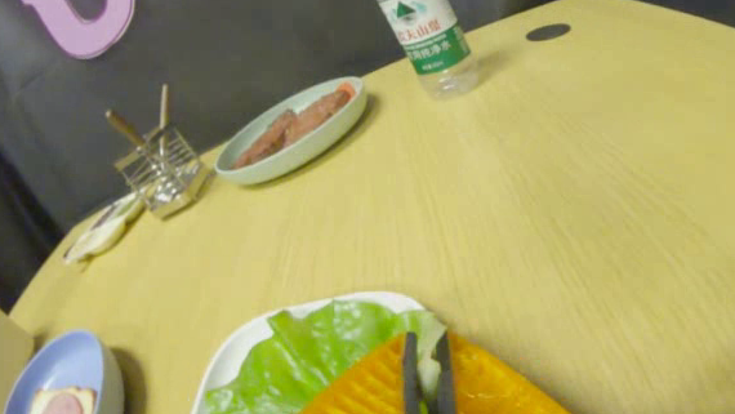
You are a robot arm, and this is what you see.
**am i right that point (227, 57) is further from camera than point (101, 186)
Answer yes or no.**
No.

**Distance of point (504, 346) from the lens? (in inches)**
6.6

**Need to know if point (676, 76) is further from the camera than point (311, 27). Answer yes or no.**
No.

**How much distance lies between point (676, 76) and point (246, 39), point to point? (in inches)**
28.3

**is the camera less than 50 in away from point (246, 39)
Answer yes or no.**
Yes.

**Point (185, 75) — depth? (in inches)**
30.4

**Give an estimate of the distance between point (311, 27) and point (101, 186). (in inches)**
26.8

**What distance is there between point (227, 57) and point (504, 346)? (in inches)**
30.8

